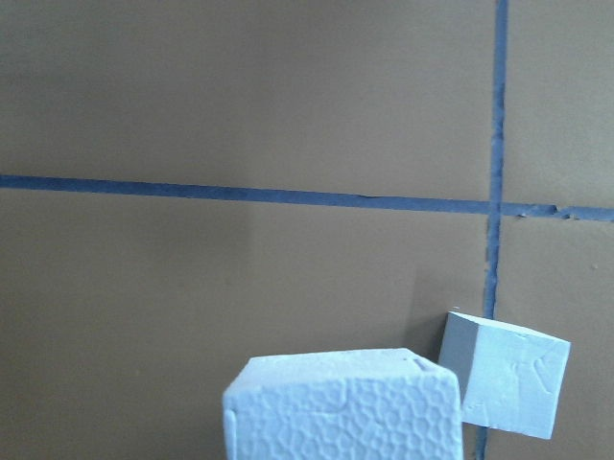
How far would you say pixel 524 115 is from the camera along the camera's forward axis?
1.136 ft

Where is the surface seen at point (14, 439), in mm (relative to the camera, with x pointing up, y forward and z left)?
(-151, 324, 214)

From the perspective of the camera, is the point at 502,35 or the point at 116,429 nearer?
the point at 116,429

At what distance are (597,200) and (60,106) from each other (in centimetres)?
41.7

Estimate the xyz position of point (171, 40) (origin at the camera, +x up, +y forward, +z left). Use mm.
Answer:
(147, 340, 104)

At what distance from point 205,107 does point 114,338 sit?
0.609 ft

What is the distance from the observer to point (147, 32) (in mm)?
340

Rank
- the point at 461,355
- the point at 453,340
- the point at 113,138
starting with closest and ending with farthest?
the point at 461,355
the point at 453,340
the point at 113,138

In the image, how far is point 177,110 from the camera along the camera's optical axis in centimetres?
33.8

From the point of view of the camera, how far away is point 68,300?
33.0 centimetres

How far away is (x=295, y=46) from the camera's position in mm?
343

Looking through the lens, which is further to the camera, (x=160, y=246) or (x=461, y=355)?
(x=160, y=246)

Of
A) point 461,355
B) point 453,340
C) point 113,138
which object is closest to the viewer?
point 461,355

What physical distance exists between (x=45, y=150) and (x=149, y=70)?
9.8 cm

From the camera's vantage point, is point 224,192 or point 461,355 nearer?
point 461,355

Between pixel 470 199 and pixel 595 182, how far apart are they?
0.100 meters

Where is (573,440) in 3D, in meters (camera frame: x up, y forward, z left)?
(-0.158, 0.337, -0.202)

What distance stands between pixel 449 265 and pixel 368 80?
0.155 meters

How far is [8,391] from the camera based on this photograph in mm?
325

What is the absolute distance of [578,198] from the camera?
0.345 metres

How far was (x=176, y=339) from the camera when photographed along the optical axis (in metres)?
0.331

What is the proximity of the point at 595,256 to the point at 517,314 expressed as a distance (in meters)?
0.076

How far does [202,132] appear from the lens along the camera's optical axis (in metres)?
0.338
